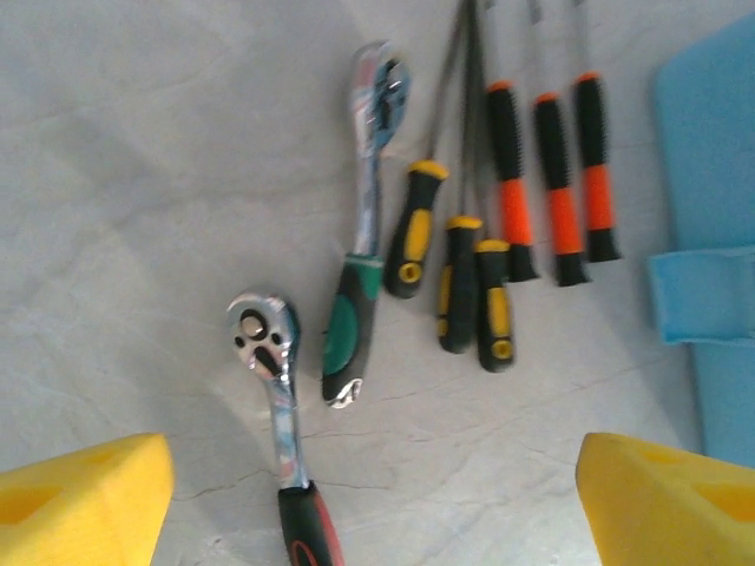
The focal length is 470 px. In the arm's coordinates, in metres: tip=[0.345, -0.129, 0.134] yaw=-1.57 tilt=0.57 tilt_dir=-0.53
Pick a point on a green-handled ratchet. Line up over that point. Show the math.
Green-handled ratchet: at (361, 283)
Spot straight below the gripper: (296, 379)
Error right in the image ≈ 0.026 m
Error up in the image ≈ 0.038 m
Image right, in the arm's axes = (cos(yaw), sin(yaw)) = (cos(-1.57), sin(-1.57)) = (0.001, -1.000)
Image up, in the arm's axes = (-sin(yaw), cos(yaw)) = (1.000, 0.001)
Move = error right * image right + error up * image up = 0.026 * (0.001, -1.000) + 0.038 * (1.000, 0.001) = (0.038, -0.026) m
Target = tip + move = (0.345, -0.129) + (0.038, -0.026) = (0.383, -0.155) m
Distance to move = sqrt(0.038^2 + (-0.026)^2) = 0.046 m
Lined up before the move (within 0.02 m)? 0.046 >= 0.02, so no
